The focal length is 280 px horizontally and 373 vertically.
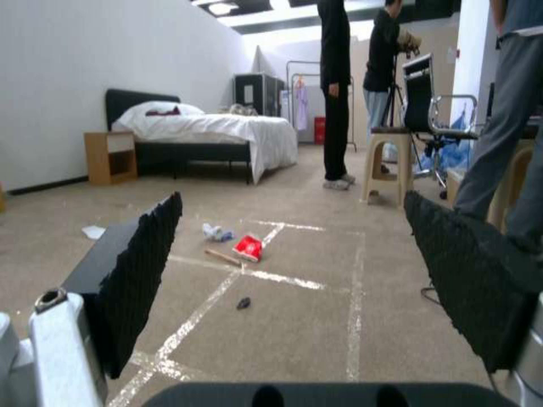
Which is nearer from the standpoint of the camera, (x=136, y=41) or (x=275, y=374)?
(x=275, y=374)

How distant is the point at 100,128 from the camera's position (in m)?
3.415

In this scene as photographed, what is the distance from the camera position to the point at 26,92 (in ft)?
8.833

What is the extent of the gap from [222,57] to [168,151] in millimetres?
3311

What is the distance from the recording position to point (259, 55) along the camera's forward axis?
7.062 m

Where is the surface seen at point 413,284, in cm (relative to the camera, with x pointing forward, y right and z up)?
(115.5, 60.0, -25.6)

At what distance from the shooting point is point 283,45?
6789mm

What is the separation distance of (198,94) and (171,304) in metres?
4.682

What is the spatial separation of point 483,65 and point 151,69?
4.680 m

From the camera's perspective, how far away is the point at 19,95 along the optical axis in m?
2.643

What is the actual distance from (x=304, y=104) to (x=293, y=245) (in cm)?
427.1

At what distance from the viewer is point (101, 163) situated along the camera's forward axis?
3.016 metres

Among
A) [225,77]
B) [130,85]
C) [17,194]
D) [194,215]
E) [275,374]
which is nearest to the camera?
[275,374]

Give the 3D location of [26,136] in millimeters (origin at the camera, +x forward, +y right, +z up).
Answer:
(2702, -2420, 498)

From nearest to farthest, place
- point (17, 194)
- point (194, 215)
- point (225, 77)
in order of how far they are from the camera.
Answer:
point (194, 215), point (17, 194), point (225, 77)

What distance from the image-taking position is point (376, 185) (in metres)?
2.206

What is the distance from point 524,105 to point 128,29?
4242 mm

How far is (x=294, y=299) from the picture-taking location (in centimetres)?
106.6

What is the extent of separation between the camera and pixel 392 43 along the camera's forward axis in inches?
126.86

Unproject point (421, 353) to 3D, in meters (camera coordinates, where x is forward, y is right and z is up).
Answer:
(0.814, 0.446, -0.336)

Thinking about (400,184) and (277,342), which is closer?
(277,342)

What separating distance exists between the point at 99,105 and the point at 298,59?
4.686m

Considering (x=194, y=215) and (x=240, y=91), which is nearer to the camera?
(x=194, y=215)
